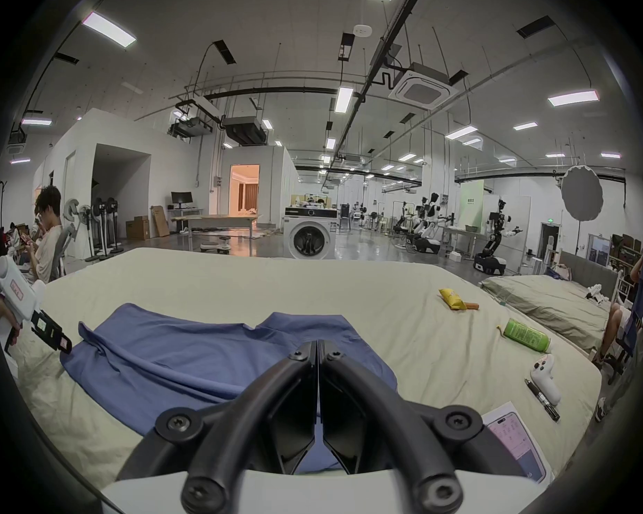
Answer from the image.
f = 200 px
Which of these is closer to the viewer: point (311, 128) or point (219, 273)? Point (219, 273) is closer to the camera.
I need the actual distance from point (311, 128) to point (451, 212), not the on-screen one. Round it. That's roughly 721 centimeters.
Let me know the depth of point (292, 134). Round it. The depth is 838 centimeters.
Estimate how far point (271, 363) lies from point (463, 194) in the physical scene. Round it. The distance is about 628 centimeters.
